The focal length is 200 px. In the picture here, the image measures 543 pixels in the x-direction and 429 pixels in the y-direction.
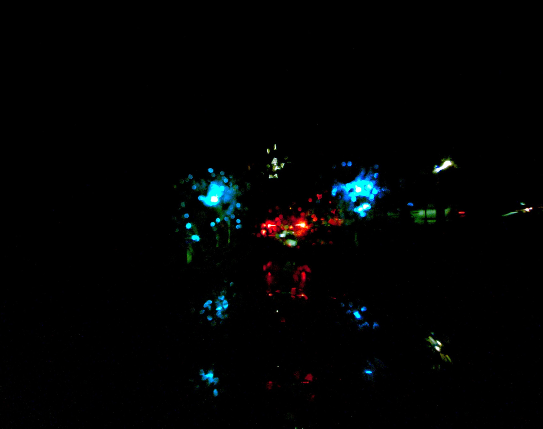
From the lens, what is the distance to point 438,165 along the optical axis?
15376mm

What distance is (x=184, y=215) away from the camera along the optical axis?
30.4m

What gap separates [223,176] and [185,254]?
25.5 meters

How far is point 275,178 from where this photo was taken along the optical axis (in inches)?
1208

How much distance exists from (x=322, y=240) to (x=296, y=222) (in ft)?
15.2

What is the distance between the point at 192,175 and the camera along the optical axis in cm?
2200

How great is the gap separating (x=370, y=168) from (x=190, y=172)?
18.8m

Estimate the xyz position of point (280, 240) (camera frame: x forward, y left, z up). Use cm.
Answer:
(841, -22, -110)

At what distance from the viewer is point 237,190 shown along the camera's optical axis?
1230 inches

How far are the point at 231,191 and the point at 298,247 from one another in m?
24.5

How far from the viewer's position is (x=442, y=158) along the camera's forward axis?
15.1 metres

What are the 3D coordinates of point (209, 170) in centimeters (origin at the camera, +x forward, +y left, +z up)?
(1888, 615, 389)

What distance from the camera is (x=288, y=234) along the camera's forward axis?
329 inches

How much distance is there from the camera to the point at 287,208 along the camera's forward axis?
30.7 metres

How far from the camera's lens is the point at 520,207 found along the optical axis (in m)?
31.6

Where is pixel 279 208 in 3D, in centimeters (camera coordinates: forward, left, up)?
(3083, -68, 73)
